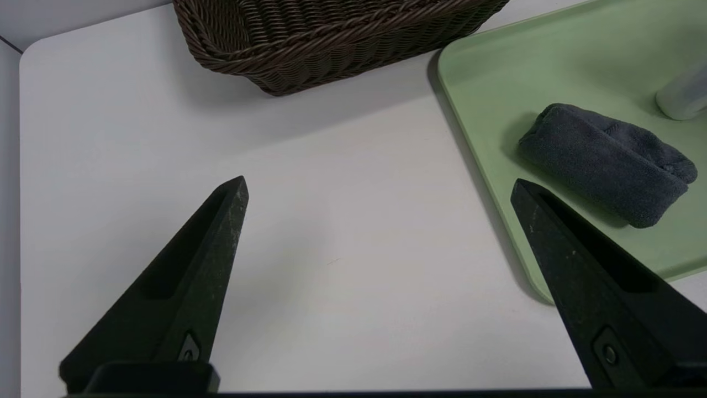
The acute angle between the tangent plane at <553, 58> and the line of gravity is 90°.
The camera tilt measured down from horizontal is 71°.
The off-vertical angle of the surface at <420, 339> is 90°.
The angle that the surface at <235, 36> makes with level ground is 72°.
